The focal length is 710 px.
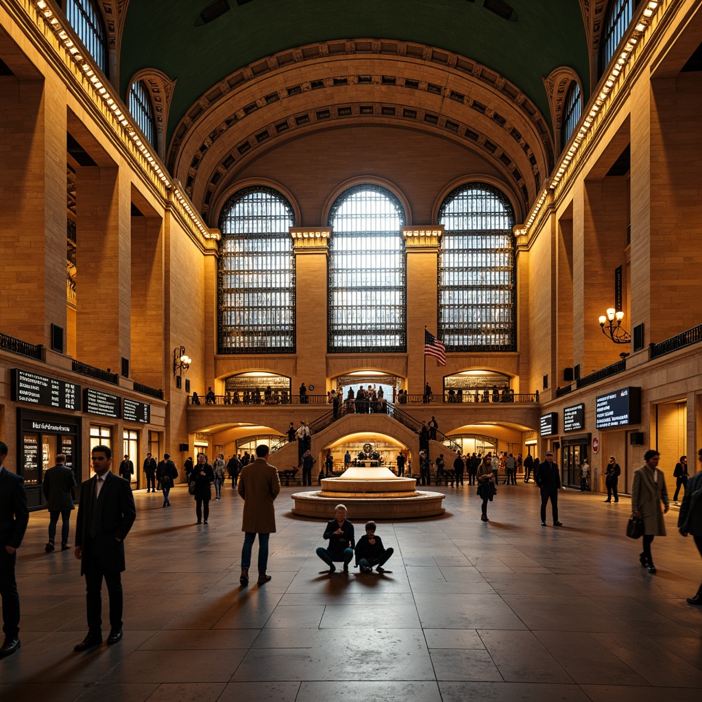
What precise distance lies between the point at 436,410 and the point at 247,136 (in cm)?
1864

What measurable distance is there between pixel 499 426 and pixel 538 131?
15992 millimetres

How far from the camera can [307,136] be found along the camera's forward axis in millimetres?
41625

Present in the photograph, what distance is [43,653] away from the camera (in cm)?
525

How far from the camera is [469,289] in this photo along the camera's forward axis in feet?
135

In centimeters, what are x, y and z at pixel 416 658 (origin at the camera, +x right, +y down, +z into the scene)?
(47, 221, 507)

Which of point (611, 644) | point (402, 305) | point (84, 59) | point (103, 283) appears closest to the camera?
point (611, 644)

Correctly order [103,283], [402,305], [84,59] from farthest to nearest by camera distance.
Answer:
[402,305], [103,283], [84,59]

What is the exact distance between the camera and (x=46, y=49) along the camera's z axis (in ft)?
64.1

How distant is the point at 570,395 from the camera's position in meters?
29.4

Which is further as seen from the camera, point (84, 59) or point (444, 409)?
point (444, 409)

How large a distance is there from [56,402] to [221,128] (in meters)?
22.8

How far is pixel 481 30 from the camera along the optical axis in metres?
31.8

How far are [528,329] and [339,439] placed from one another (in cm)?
1326

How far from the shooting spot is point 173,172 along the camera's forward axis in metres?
33.8

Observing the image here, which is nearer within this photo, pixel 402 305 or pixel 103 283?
pixel 103 283

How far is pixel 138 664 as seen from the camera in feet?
16.3

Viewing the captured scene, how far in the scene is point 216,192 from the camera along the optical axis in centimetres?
4109

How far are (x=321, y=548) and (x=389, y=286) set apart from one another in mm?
33275

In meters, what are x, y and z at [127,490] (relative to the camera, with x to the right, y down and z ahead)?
(-1.84, 1.15, 5.84)

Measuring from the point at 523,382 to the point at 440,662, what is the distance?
36.1 meters

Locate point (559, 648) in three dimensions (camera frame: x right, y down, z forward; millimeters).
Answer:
(1562, 2231, 5301)

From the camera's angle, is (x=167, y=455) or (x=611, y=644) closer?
(x=611, y=644)
